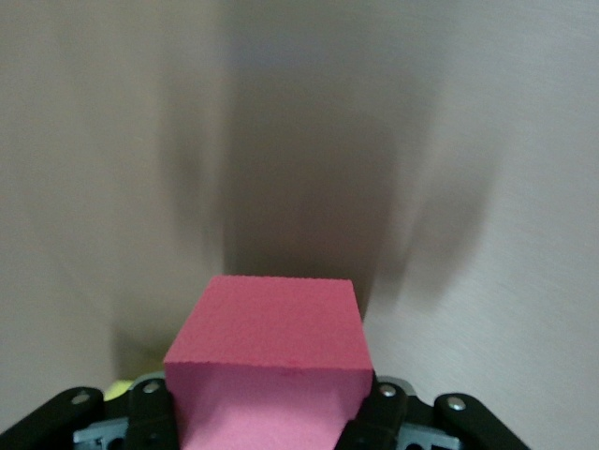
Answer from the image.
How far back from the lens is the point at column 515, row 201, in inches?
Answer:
Somewhere near 5.3 inches.
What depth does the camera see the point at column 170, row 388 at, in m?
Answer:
Roughly 0.111 metres from the viewpoint.
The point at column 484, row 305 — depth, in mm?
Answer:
Close to 148 millimetres.
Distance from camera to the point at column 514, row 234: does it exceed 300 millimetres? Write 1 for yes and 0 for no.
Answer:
0
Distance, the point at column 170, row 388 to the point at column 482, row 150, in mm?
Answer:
My estimate is 135 millimetres.
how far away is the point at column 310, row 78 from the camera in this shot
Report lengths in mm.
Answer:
Roughly 147 millimetres.
